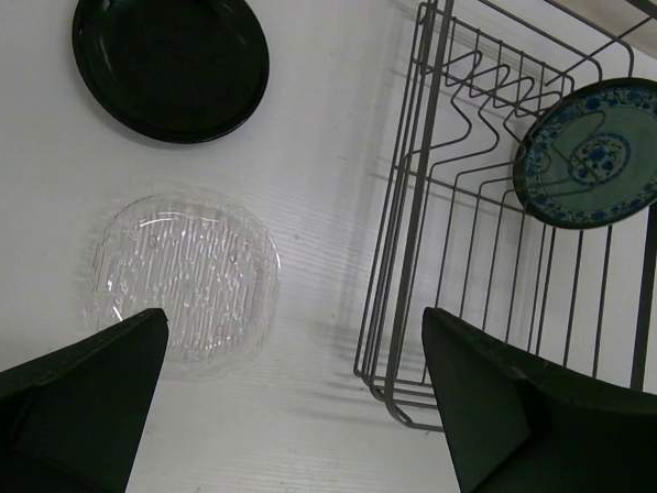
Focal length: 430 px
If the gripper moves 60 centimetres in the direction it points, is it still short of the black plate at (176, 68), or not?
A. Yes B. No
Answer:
B
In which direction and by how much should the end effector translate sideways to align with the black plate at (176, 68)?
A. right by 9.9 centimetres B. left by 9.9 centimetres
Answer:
B
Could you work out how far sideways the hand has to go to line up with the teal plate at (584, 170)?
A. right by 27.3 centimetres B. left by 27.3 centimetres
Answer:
A
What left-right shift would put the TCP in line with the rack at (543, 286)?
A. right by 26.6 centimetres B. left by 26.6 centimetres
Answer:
A
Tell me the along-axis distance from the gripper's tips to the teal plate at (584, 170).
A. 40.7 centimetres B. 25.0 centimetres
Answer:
B
